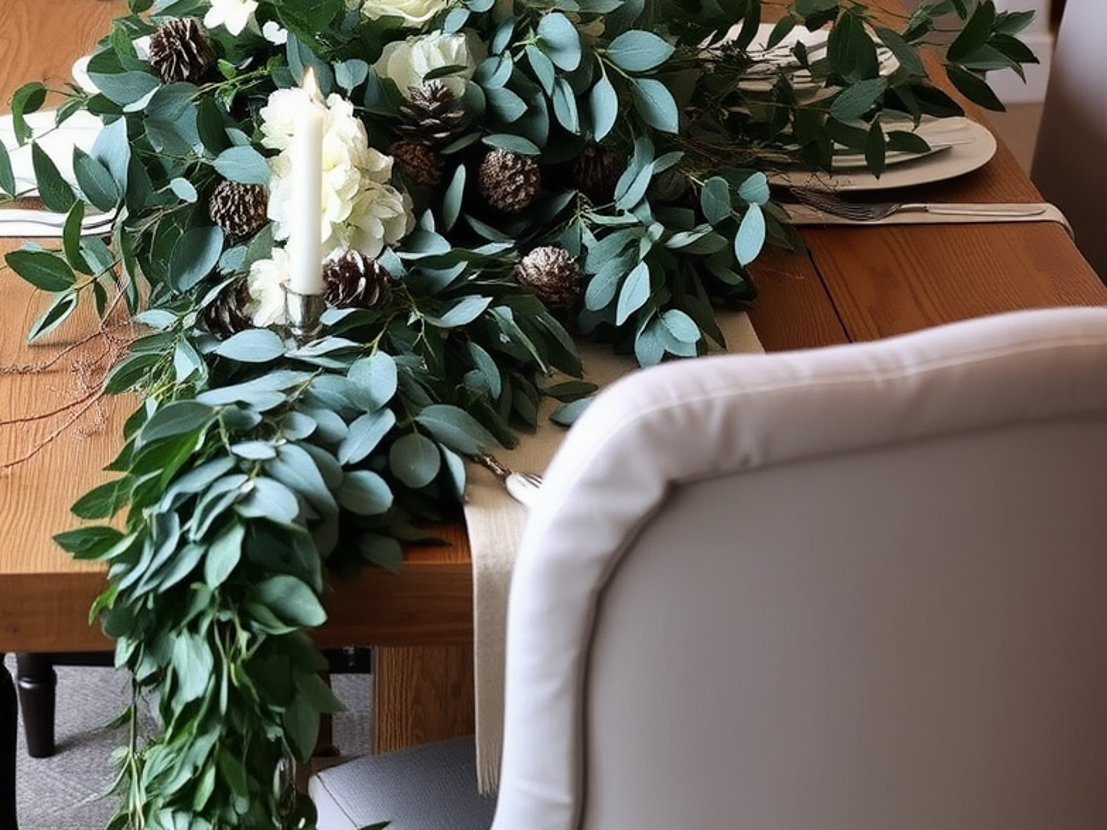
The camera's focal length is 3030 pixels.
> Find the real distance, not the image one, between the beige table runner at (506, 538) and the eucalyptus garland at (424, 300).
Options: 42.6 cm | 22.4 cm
22.4 cm
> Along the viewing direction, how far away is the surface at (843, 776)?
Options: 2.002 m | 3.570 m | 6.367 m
2.002 m
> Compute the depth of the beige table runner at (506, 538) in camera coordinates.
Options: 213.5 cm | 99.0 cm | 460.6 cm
213.5 cm
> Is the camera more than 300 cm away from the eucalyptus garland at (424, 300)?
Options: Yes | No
No
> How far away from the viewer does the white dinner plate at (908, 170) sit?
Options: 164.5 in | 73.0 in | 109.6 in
109.6 in
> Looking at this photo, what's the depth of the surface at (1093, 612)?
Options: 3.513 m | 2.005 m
2.005 m
